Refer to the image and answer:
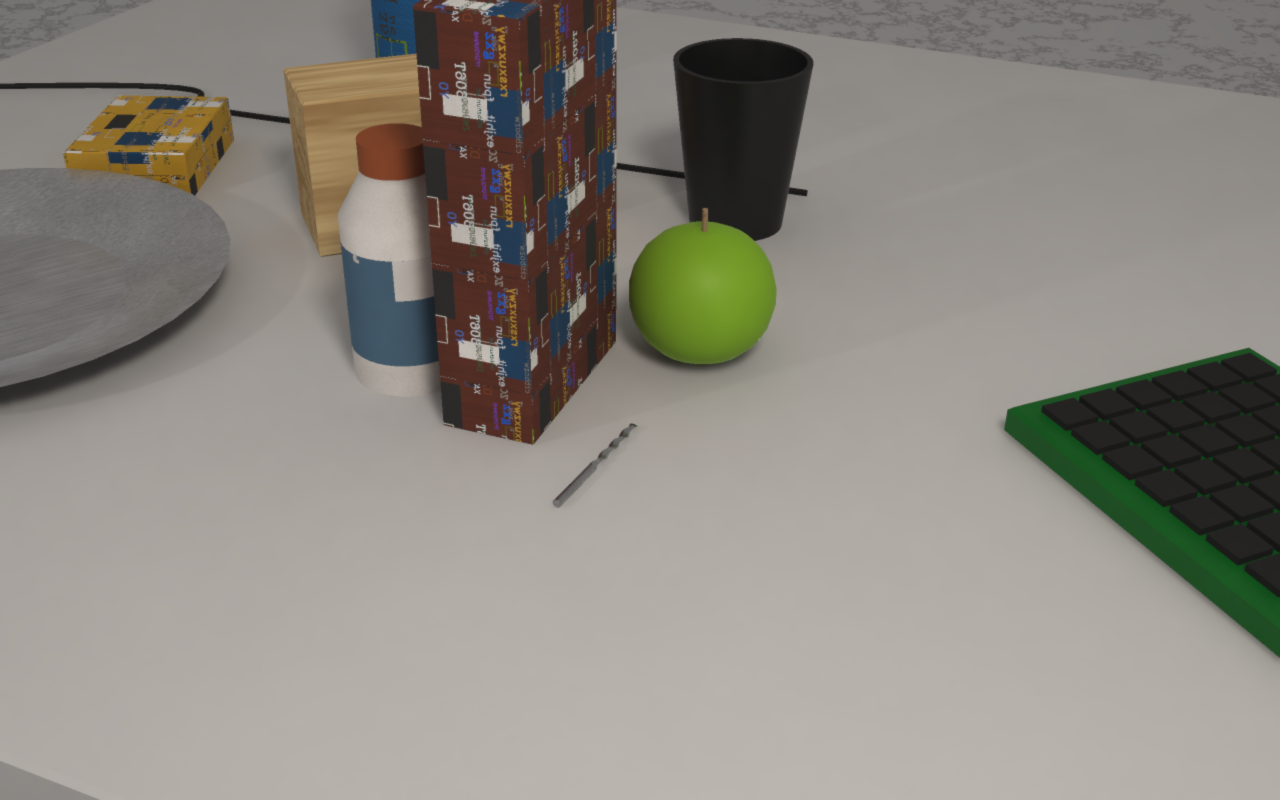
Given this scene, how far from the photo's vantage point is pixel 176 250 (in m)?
0.722

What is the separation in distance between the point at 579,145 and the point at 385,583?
19.0 cm

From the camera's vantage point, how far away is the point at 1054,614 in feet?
1.671

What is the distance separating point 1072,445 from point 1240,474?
2.45 inches

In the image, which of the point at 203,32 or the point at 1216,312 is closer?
the point at 1216,312

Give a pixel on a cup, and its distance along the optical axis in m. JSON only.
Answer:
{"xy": [740, 128], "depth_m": 0.724}

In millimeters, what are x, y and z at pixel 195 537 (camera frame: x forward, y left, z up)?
(543, 166, -51)

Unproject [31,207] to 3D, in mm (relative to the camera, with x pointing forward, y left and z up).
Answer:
(770, 322, 102)

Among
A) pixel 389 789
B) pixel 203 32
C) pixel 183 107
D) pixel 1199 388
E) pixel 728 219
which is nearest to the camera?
pixel 389 789

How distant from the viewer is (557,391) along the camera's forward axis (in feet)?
2.006

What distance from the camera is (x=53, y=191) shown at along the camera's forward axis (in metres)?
0.778

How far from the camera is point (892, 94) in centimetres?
96.0

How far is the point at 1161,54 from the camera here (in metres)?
3.272

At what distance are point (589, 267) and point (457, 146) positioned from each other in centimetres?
9.9

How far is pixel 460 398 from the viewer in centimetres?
59.9

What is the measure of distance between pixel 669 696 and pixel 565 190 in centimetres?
21.1

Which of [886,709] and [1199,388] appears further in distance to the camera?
[1199,388]

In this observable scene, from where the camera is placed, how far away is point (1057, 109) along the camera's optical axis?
3.080 feet
